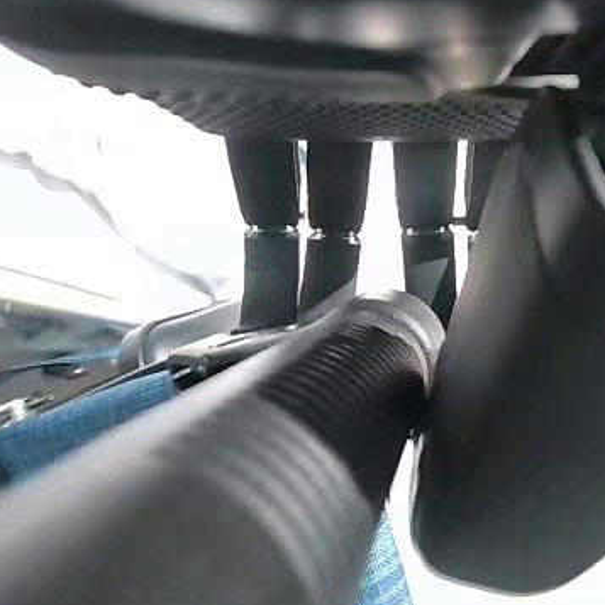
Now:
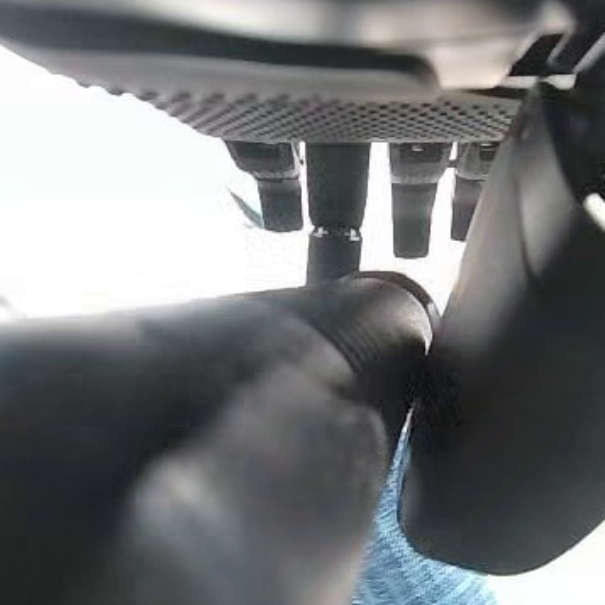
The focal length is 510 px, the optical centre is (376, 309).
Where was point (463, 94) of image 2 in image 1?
on the gripper
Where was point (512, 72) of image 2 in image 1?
on the gripper
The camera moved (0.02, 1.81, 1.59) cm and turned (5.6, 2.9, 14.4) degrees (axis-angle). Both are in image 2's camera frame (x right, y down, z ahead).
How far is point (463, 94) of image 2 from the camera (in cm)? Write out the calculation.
In image 1: it moves with the camera, so can't triangulate
Depth by eye ~ 6.7 cm
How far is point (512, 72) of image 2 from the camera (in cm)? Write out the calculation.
In image 1: it moves with the camera, so can't triangulate
Depth by eye ~ 6.0 cm
